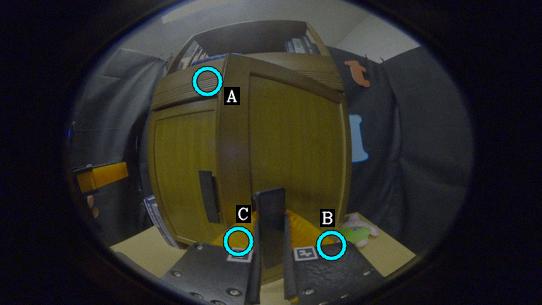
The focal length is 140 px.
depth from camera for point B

0.073 m.

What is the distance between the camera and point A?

0.267 m.

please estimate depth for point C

0.089 m.

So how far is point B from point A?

0.405 m.

